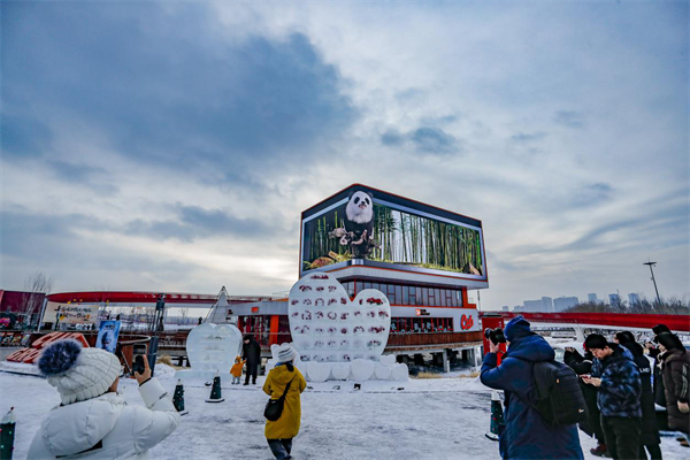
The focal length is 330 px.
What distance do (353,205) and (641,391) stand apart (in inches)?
1079

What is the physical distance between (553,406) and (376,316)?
10793 millimetres

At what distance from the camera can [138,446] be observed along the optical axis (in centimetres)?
206

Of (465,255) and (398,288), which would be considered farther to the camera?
(465,255)

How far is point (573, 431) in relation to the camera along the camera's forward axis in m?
2.81

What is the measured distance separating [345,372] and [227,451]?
281 inches

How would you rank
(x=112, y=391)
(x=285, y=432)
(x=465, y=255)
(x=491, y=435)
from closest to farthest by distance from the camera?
(x=112, y=391) < (x=285, y=432) < (x=491, y=435) < (x=465, y=255)

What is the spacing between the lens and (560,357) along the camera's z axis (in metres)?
27.0

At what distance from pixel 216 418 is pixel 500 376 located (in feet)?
21.5

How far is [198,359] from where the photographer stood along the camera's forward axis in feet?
41.3

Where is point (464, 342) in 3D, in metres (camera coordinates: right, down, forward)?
(9.49, 8.94, 26.38)

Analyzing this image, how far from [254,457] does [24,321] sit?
49.2 m

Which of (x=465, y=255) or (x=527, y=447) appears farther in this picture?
(x=465, y=255)

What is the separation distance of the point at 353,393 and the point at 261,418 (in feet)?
11.8

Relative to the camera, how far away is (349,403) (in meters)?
8.72

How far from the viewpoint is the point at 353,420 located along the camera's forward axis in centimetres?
705

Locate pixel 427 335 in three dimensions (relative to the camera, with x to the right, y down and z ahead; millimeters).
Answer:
(5710, 7307, 22969)

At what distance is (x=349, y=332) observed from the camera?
13031 millimetres

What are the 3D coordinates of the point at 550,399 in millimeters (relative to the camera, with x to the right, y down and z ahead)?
(1690, 1396, 2723)

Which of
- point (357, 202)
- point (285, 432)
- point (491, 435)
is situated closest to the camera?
point (285, 432)

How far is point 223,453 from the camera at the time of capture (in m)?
5.20

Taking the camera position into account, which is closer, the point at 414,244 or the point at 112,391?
the point at 112,391

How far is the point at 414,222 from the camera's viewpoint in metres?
35.5
